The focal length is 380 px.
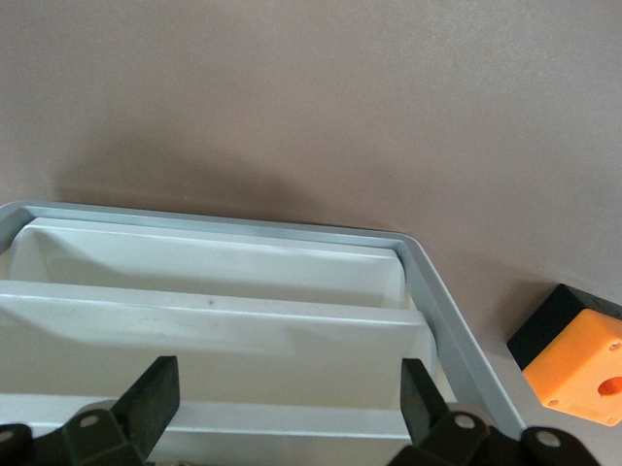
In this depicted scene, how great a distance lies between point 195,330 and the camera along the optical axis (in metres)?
0.20

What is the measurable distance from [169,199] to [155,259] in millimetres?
44

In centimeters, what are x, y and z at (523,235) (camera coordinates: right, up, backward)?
(16.0, 0.1, -28.6)

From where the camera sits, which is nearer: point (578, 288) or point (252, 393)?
point (252, 393)

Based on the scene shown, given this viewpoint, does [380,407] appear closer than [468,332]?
No

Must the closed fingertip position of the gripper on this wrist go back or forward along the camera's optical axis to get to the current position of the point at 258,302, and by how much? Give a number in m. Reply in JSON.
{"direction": "forward", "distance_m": 0.041}

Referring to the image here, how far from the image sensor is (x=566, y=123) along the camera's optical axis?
9.61 inches

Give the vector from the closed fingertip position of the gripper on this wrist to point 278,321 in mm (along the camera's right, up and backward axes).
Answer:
(-9, 17, -36)

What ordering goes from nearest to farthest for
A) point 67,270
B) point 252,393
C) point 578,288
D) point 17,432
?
point 17,432 → point 252,393 → point 67,270 → point 578,288

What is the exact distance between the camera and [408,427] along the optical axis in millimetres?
136

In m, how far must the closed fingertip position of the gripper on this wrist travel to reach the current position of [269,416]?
0.02

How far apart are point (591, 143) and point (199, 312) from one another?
0.892 ft

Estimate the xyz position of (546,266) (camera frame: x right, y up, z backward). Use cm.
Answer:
(18.7, -2.4, -30.1)

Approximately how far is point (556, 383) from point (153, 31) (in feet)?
1.20

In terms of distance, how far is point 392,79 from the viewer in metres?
0.23

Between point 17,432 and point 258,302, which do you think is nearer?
point 17,432

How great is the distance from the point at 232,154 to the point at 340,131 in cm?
7.3

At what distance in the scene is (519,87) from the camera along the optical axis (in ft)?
0.76

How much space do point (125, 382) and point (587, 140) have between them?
0.33 metres

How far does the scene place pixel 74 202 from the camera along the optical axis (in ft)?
0.87

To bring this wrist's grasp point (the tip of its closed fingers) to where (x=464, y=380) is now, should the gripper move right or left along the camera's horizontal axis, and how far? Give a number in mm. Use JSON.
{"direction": "right", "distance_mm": 79}

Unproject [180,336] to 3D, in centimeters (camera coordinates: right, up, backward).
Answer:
(-7.2, -5.3, -20.2)

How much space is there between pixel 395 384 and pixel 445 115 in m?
0.17

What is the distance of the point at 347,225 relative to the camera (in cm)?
27.9

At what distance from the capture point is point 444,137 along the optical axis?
24.7 cm

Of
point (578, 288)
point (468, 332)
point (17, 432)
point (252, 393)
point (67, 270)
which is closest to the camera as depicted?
point (17, 432)

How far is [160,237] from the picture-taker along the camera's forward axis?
9.75 inches
